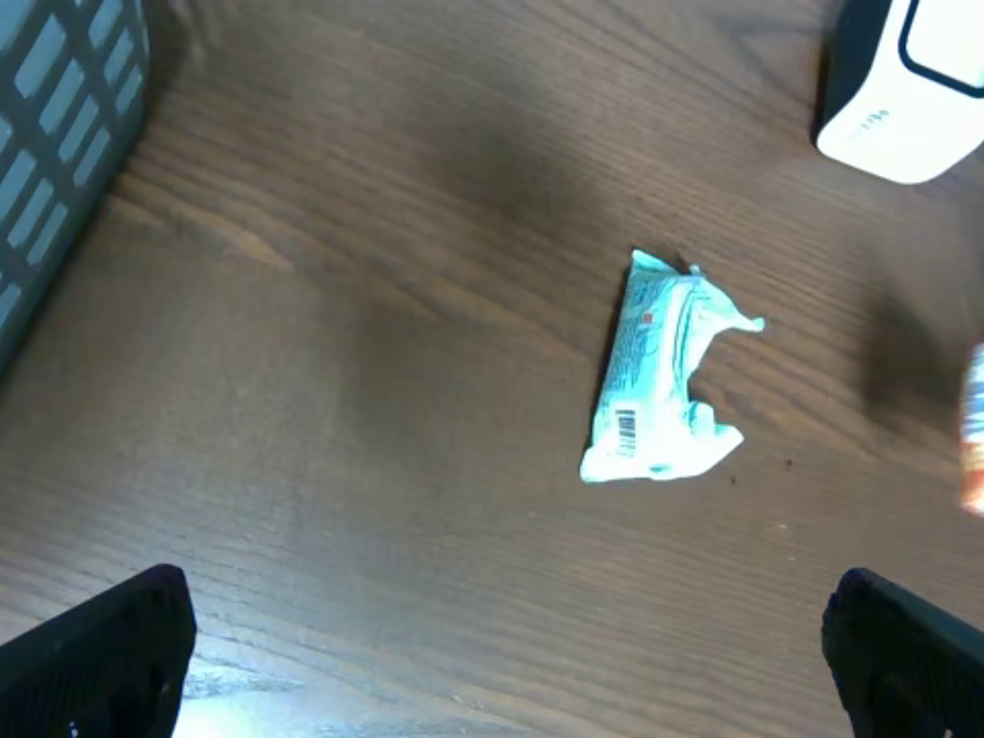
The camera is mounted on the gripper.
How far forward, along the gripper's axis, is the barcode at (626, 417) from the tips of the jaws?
0.222 meters

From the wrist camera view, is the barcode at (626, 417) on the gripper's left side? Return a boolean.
False

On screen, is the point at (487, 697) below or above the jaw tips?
Below

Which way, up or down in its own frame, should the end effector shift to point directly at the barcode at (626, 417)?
Down

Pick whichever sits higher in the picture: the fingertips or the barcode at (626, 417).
The barcode at (626, 417)

